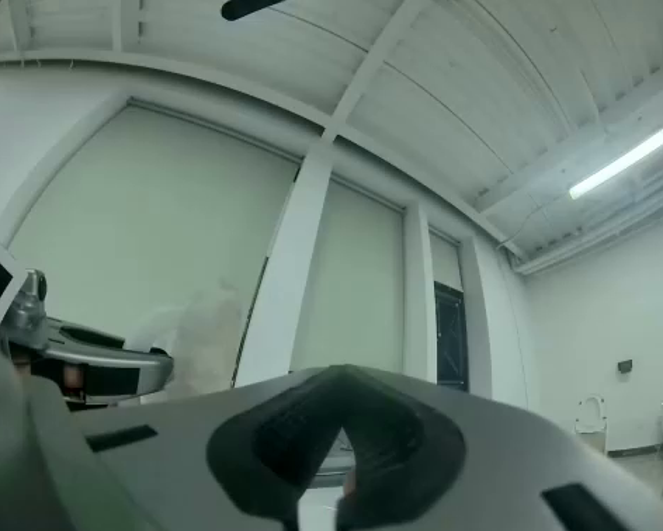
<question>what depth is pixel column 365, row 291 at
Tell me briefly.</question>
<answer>Depth: 1.35 m.</answer>
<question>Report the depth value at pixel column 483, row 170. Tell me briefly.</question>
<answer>1.60 m.</answer>
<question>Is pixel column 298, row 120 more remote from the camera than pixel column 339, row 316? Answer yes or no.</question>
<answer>Yes</answer>
